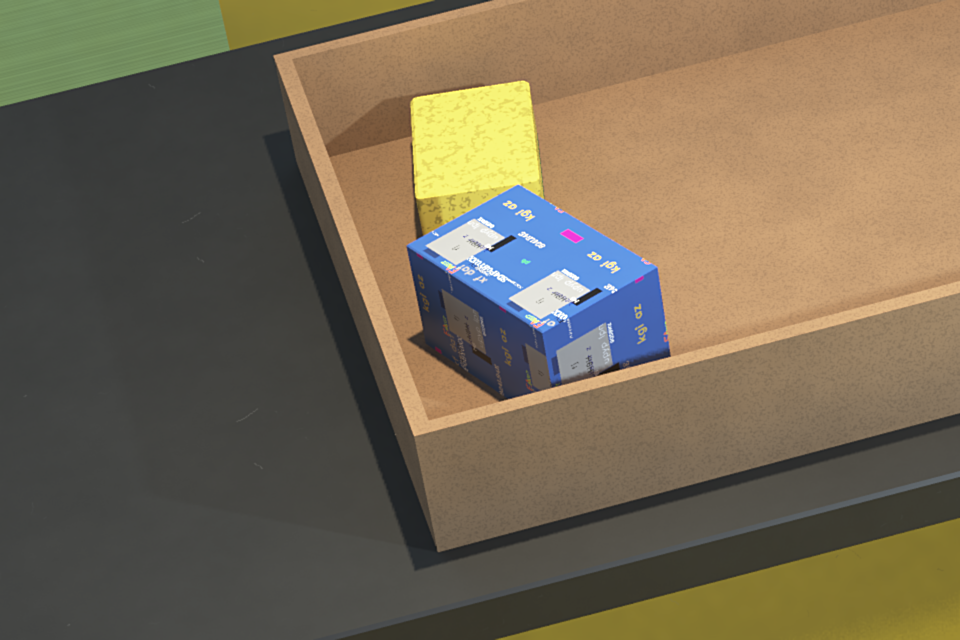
Estimate depth: the sponge at (472,149). (Unit: m) Digits only.
2.00
How far away from the viewer does the box at (535,296) sit? (Unit: m) Digits only.
1.82
Check whether the distance from the camera to the point at (854,235) exceeds 0.8 metres.
Yep
distance from the point at (854,235) to the sponge at (472,149)? (Unit: m) Digits only.
0.23
How much distance separates the camera from the point at (464,102)? (Unit: m) Digits only.
2.04
Can you tell how far the point at (682,26) is from the camera? (Unit: m) Digits only.
2.10
Estimate the distance from the camera to the point at (676,349). (Unit: m) Digits only.
1.88
How far off is the point at (452,507) from the box at (535,296)? (Unit: m) Digits only.
0.13
